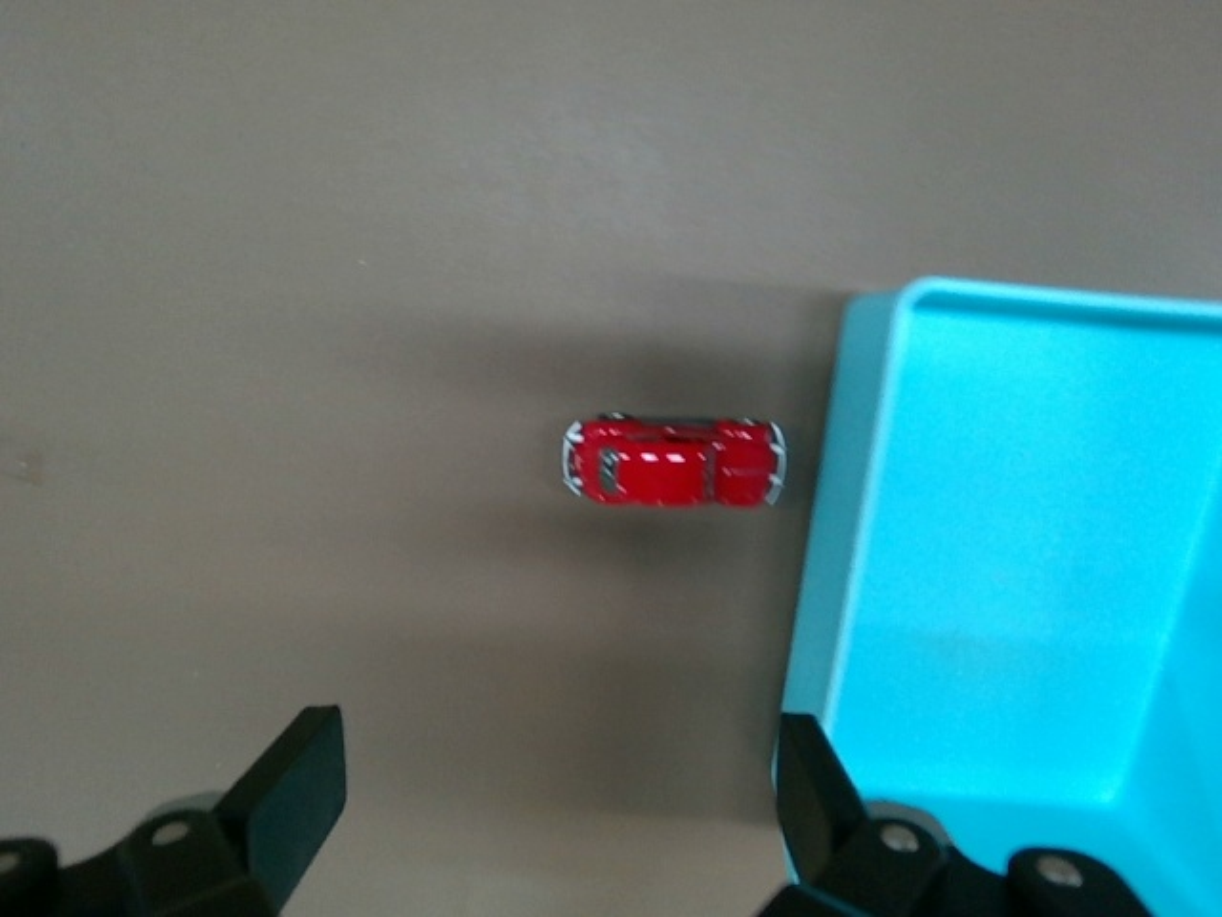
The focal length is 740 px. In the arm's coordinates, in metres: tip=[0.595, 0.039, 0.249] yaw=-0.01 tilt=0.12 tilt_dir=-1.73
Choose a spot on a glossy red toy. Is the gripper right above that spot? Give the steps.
Glossy red toy: at (621, 459)
Going straight down, the gripper lands at: (597, 478)
Offset right in the image ≈ 0.012 m
Offset up in the image ≈ 0.012 m
Image right, in the arm's axes = (cos(yaw), sin(yaw)) = (cos(-0.01), sin(-0.01)) = (1.000, -0.010)
Image up, in the arm's axes = (-sin(yaw), cos(yaw)) = (0.010, 1.000)
Move = offset right · image right + offset up · image up = 0.012 · (1.000, -0.010) + 0.012 · (0.010, 1.000) = (0.012, 0.012) m
New position = tip + move = (0.595, 0.039) + (0.012, 0.012) = (0.607, 0.051) m
Length of the move = √(0.012² + 0.012²) = 0.017 m
Lined up (within 0.02 m)? 0.017 < 0.02, so yes
